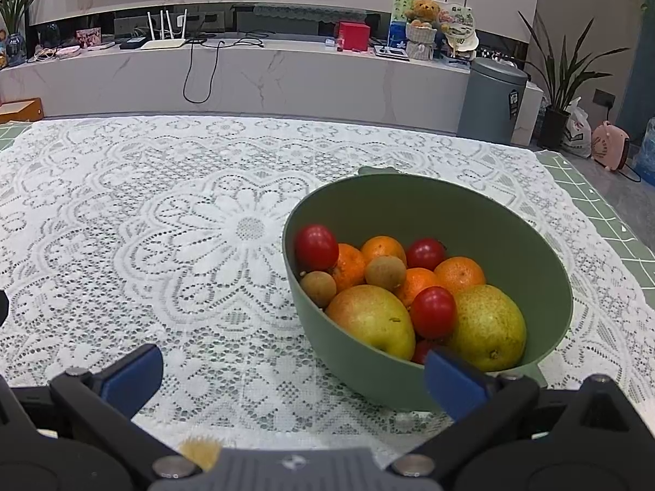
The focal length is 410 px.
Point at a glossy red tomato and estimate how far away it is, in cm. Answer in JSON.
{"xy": [317, 250], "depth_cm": 26.6}
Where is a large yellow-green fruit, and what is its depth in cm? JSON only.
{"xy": [490, 333], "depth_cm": 22.7}
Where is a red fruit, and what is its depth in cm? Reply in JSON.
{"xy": [432, 309], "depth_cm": 23.3}
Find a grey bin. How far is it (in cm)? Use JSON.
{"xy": [496, 85], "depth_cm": 137.4}
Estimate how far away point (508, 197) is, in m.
0.477
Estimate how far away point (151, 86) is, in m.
1.683
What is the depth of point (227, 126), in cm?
59.5
